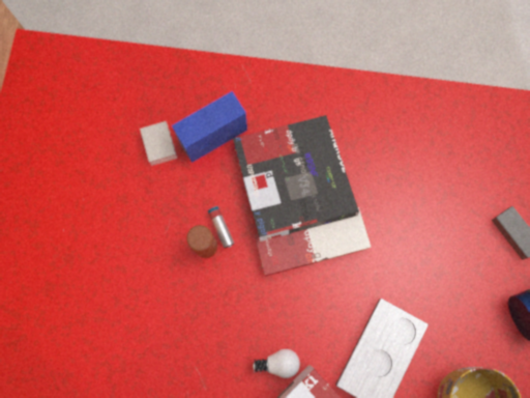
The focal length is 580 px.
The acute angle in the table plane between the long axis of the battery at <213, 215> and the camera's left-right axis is 65 deg.
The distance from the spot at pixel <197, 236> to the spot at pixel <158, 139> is 0.151 meters.
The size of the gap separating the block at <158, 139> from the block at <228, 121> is 0.008 meters.
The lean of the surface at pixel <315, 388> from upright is 90 deg.
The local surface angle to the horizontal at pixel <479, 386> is 0 deg.
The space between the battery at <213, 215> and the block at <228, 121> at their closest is 0.066 meters.
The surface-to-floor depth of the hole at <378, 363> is 0.006 meters.
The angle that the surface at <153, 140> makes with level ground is 0 deg.
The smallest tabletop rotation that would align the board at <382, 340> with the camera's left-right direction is 61 deg.
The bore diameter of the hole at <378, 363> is 0.030 meters.
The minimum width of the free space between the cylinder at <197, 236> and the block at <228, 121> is 0.093 meters.
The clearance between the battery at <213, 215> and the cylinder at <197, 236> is 0.005 meters.
